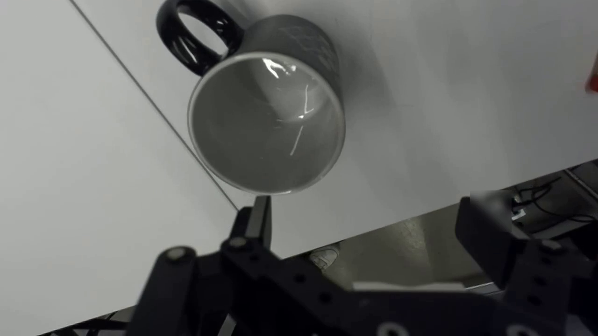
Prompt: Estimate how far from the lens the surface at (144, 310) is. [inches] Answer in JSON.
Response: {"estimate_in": 3.4}

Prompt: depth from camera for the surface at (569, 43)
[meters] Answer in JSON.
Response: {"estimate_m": 0.238}

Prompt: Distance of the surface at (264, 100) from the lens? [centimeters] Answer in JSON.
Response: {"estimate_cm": 27.0}

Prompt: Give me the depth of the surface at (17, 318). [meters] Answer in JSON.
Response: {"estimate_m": 0.476}

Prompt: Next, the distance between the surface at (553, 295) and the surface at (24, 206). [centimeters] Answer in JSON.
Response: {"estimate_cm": 44.6}

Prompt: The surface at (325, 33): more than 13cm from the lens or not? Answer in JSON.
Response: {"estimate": true}

